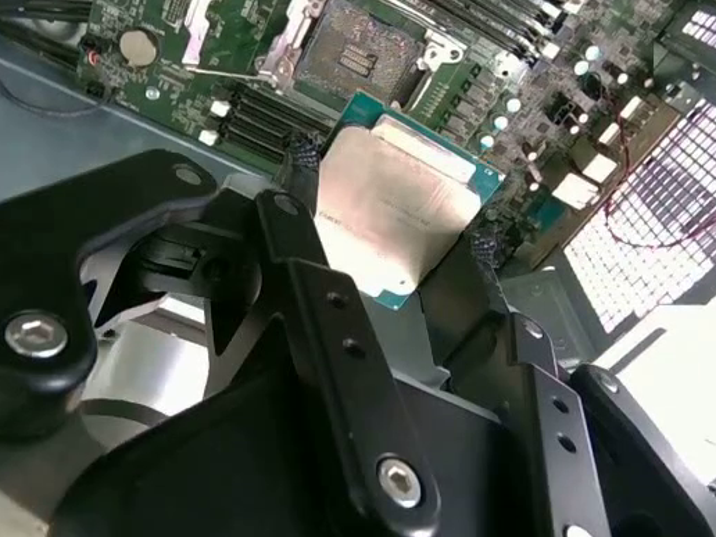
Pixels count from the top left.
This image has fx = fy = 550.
In camera coordinates, pixel <256, 414> has a depth of 7cm.
In the comparison between the cpu cover located at <233, 6> and pixel <312, 185>, the closer to the camera is pixel <312, 185>.
Looking through the camera, pixel <675, 376> is about 44cm away.
The depth of pixel <117, 365> is 39cm.
The depth of pixel <346, 322> is 8cm.
In camera coordinates, pixel <478, 303> has a depth of 13cm.
Relative to the camera, pixel <336, 221> sits at a depth of 15cm.
